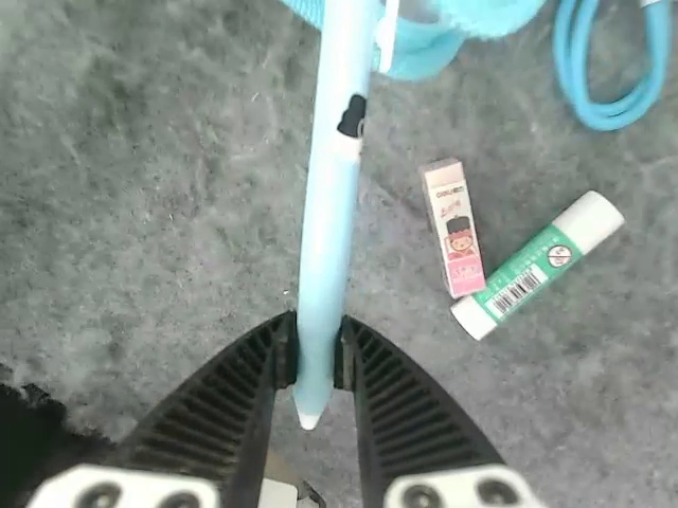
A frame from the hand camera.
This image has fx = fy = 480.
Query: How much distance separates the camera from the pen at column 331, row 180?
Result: Depth: 10.8 cm.
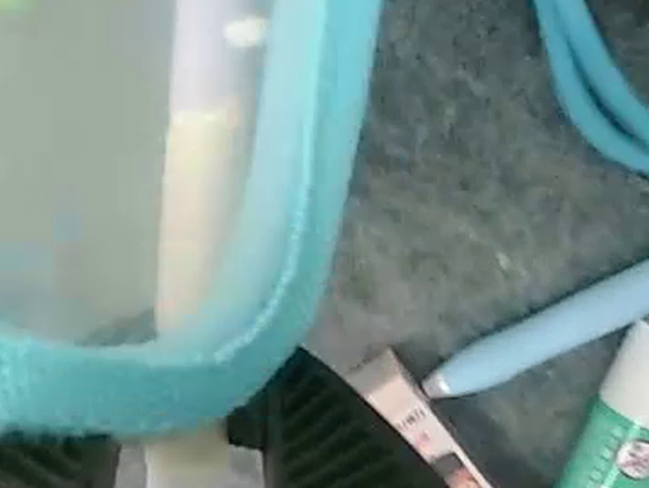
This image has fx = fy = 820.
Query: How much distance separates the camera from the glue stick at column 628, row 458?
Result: Depth: 20.9 cm.
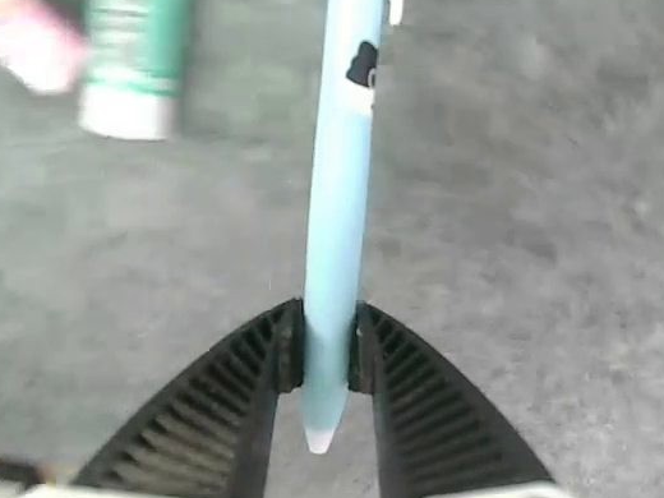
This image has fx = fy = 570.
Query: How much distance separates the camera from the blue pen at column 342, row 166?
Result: Depth: 11.3 cm.
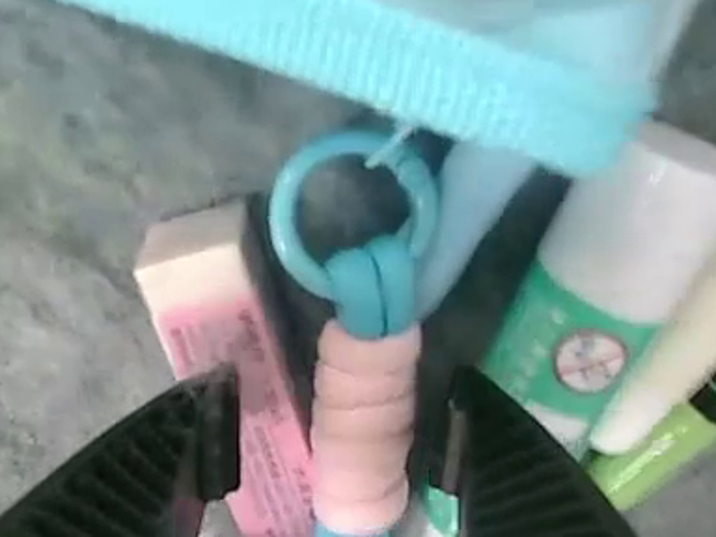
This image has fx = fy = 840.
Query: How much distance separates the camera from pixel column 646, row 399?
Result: Depth: 14.0 cm.
